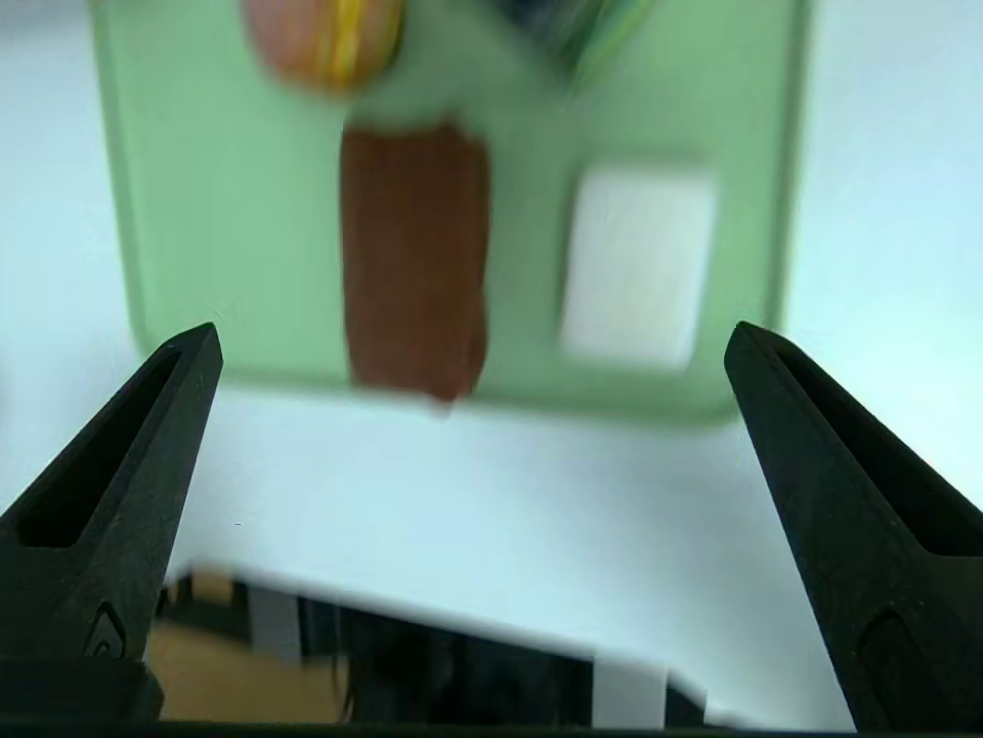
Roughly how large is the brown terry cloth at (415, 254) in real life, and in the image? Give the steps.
True size ≈ 11.9 cm
Edges: (415, 132), (415, 391)
Size in the image = 391 − 132 = 259 px
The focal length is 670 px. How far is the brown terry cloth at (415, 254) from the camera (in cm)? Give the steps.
Depth = focal length × true size ÷ size in the image = 670 × 11.9 ÷ 259 = 30.8 cm
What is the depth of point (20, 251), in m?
0.484
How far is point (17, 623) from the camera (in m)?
0.061
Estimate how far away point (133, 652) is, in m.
0.080
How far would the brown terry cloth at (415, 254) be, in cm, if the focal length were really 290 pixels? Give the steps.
Depth = focal length × true size ÷ size in the image = 290 × 11.9 ÷ 259 = 13.3 cm
